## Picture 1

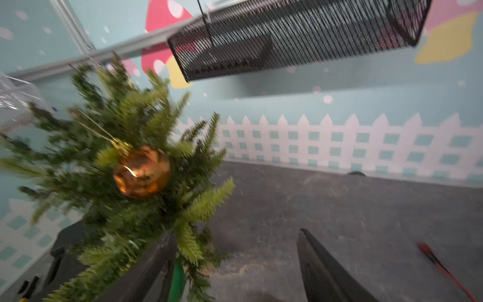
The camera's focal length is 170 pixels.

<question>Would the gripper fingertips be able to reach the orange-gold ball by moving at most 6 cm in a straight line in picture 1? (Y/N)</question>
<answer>N.</answer>
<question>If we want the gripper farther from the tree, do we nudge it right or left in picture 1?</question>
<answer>Right.</answer>
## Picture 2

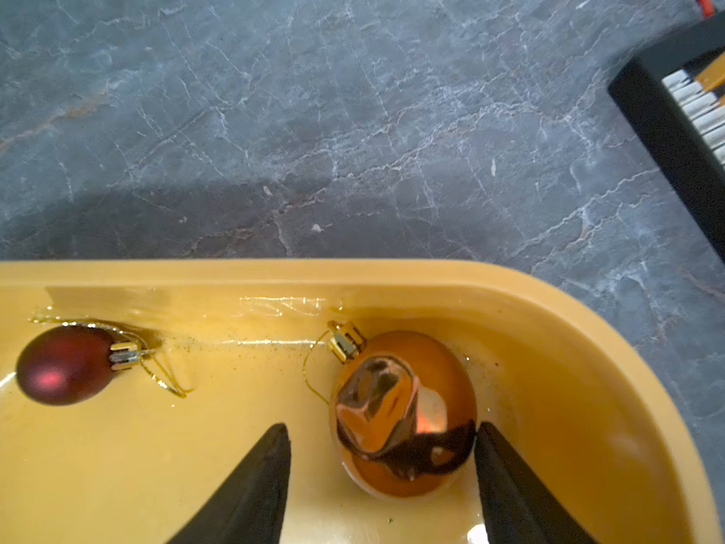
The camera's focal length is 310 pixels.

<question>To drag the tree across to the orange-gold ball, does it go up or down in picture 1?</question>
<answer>Down.</answer>
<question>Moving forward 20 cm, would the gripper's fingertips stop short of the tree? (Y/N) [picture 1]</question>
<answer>N.</answer>
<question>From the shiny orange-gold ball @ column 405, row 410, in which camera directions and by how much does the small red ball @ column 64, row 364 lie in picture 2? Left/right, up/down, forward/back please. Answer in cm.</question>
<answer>12.3 cm to the left, 0.4 cm up, 2.7 cm forward.</answer>
